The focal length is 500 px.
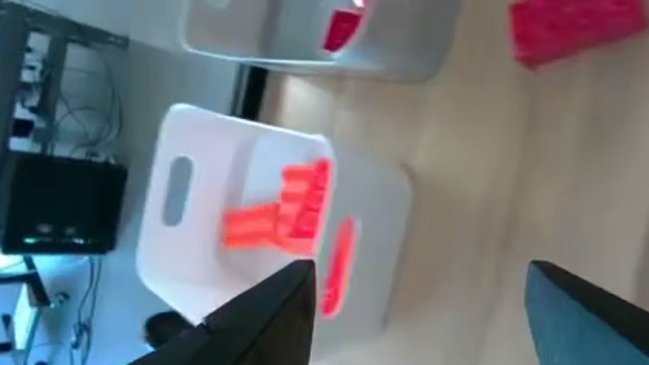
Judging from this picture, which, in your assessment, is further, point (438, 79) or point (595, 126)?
point (438, 79)

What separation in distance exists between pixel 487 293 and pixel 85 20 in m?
3.355

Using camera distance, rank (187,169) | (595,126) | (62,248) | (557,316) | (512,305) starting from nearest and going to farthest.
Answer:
(557,316), (595,126), (512,305), (187,169), (62,248)

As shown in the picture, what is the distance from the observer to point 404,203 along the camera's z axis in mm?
304

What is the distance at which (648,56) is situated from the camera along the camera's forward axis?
0.219 metres

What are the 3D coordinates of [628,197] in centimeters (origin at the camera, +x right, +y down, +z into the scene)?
(14.2, 0.7, 21.9)

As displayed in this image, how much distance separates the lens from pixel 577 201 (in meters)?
0.237

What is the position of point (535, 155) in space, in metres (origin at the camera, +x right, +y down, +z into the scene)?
(0.112, -0.015, 0.255)

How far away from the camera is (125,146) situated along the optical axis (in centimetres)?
258.5

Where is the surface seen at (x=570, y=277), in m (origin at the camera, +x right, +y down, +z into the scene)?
(0.047, 0.018, 0.091)

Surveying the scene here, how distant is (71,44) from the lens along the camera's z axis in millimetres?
2650

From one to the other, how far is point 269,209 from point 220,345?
311 millimetres

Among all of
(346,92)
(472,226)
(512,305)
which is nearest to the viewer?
(512,305)

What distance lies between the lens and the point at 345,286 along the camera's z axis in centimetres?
28.0

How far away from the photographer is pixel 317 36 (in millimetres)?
391

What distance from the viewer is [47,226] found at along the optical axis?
7.799 feet

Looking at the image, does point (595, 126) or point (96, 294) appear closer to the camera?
point (595, 126)

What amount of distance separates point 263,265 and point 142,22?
2474 mm

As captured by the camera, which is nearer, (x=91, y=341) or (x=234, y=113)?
(x=234, y=113)

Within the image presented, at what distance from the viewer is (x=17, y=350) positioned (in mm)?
3277

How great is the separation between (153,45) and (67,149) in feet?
2.487

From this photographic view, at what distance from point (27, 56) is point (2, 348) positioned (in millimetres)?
1999

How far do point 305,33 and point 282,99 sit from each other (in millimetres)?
56
